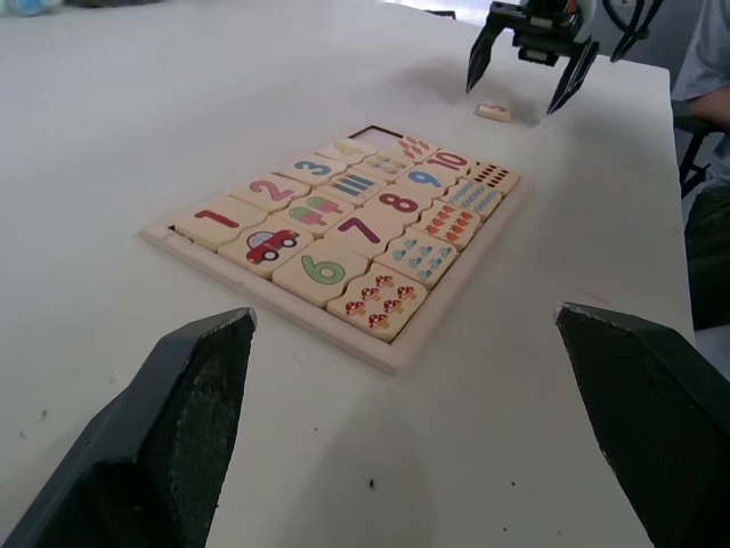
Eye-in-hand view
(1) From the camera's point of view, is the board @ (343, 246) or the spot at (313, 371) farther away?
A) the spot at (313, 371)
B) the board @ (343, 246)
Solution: B) the board @ (343, 246)
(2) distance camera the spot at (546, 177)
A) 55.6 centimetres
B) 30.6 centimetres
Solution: B) 30.6 centimetres
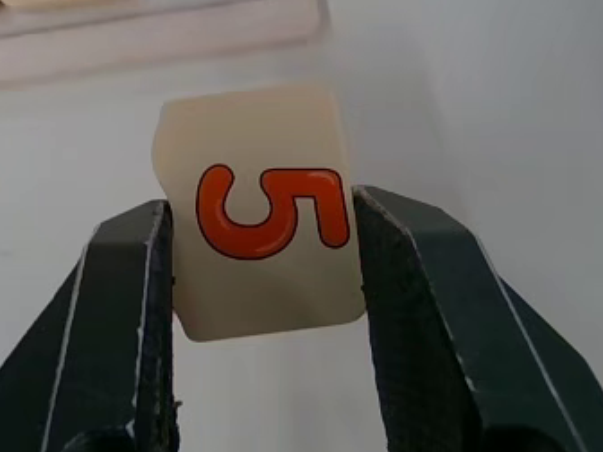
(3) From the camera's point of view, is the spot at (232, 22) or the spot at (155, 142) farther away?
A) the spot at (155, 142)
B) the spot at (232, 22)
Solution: B) the spot at (232, 22)
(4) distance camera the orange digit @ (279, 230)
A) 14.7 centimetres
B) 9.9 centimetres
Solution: B) 9.9 centimetres
